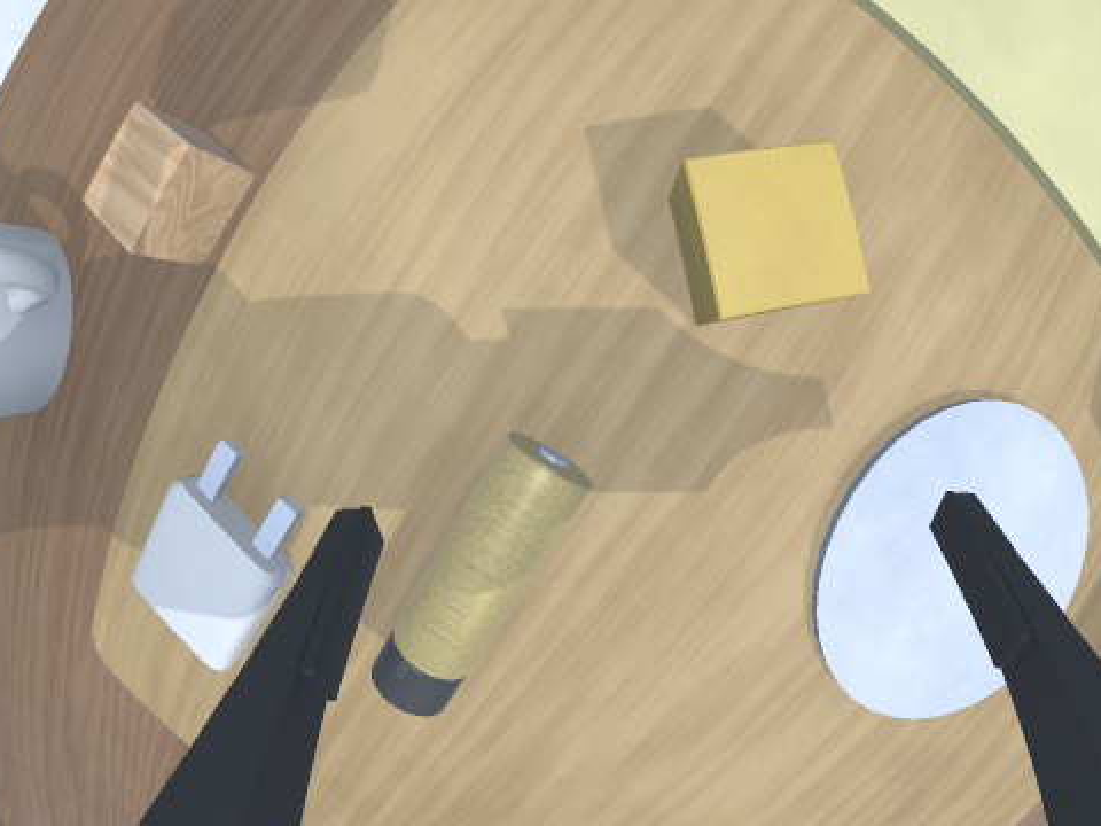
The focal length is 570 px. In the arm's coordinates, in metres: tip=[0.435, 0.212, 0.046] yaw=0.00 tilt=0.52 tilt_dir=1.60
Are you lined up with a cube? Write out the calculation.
Cube: pixel (767, 230)
Where the gripper would land: (658, 483)
Error right in the image ≈ 0.018 m
Error up in the image ≈ 0.051 m
Image right, in the arm's axes = (cos(yaw), sin(yaw)) = (cos(0.00), sin(0.00)) = (1.000, 0.000)
Image up, in the arm's axes = (-sin(yaw), cos(yaw)) = (0.000, 1.000)
Move = error right * image right + error up * image up = 0.018 * (1.000, 0.000) + 0.051 * (0.000, 1.000) = (0.018, 0.051) m
Goal = tip + move = (0.435, 0.212) + (0.018, 0.051) = (0.453, 0.263) m
Length of the move = sqrt(0.018^2 + 0.051^2) = 0.054 m
Lined up (within 0.02 m)? 0.054 >= 0.02, so no
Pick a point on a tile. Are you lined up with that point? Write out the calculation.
Tile: pixel (1058, 95)
Where the gripper would land: (658, 483)
Error right in the image ≈ 0.122 m
Error up in the image ≈ 0.107 m
Image right, in the arm's axes = (cos(yaw), sin(yaw)) = (cos(0.00), sin(0.00)) = (1.000, 0.000)
Image up, in the arm's axes = (-sin(yaw), cos(yaw)) = (0.000, 1.000)
Move = error right * image right + error up * image up = 0.122 * (1.000, 0.000) + 0.107 * (0.000, 1.000) = (0.122, 0.107) m
Goal = tip + move = (0.435, 0.212) + (0.122, 0.107) = (0.557, 0.319) m
Length of the move = sqrt(0.122^2 + 0.107^2) = 0.162 m
Lined up (within 0.02 m)? 0.162 >= 0.02, so no
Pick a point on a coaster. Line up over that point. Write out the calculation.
Coaster: pixel (898, 572)
Where the gripper would land: (658, 483)
Error right in the image ≈ 0.062 m
Error up in the image ≈ -0.025 m
Image right, in the arm's axes = (cos(yaw), sin(yaw)) = (cos(0.00), sin(0.00)) = (1.000, 0.000)
Image up, in the arm's axes = (-sin(yaw), cos(yaw)) = (0.000, 1.000)
Move = error right * image right + error up * image up = 0.062 * (1.000, 0.000) + (-0.025) * (0.000, 1.000) = (0.062, -0.025) m
Goal = tip + move = (0.435, 0.212) + (0.062, -0.025) = (0.497, 0.187) m
Length of the move = sqrt(0.062^2 + (-0.025)^2) = 0.067 m
Lined up already (within 0.02 m)? 0.067 >= 0.02, so no
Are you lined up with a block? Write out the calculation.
Block: pixel (166, 186)
Where the gripper would land: (658, 483)
Error right in the image ≈ -0.109 m
Error up in the image ≈ 0.072 m
Image right, in the arm's axes = (cos(yaw), sin(yaw)) = (cos(0.00), sin(0.00)) = (1.000, 0.000)
Image up, in the arm's axes = (-sin(yaw), cos(yaw)) = (0.000, 1.000)
Move = error right * image right + error up * image up = -0.109 * (1.000, 0.000) + 0.072 * (0.000, 1.000) = (-0.109, 0.072) m
Goal = tip + move = (0.435, 0.212) + (-0.109, 0.072) = (0.326, 0.284) m
Length of the move = sqrt((-0.109)^2 + 0.072^2) = 0.131 m
Lined up (within 0.02 m)? 0.131 >= 0.02, so no
